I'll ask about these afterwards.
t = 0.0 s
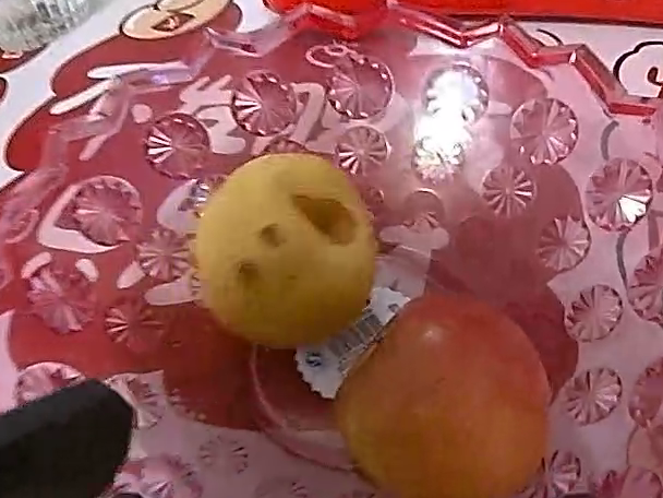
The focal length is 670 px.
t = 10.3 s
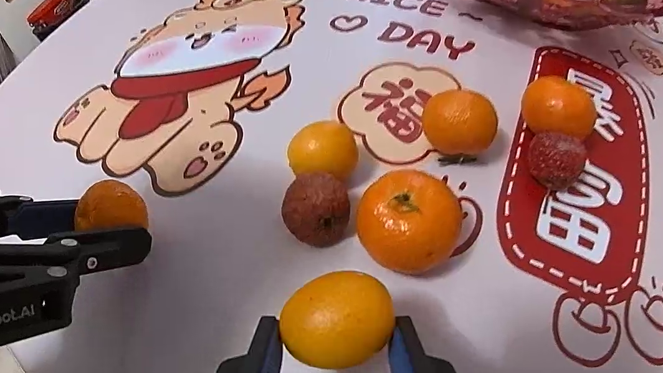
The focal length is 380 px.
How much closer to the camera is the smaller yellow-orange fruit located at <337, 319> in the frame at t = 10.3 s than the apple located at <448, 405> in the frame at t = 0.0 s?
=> 7.9 centimeters
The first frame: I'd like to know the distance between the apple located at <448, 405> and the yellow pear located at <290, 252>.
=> 7.3 centimeters
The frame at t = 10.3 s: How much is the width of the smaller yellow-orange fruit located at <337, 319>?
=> 3.4 centimeters
